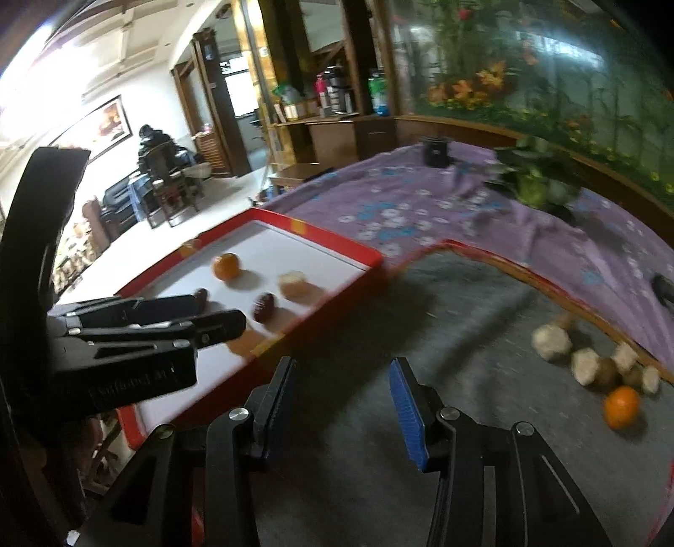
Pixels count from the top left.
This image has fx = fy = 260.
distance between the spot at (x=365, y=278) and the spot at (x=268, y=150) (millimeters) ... 2354
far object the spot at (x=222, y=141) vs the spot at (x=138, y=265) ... spot at (x=222, y=141)
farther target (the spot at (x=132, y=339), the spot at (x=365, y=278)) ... spot at (x=365, y=278)
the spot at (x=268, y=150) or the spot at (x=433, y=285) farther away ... spot at (x=268, y=150)
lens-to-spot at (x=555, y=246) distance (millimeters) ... 245
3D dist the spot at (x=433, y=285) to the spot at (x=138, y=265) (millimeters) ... 2805
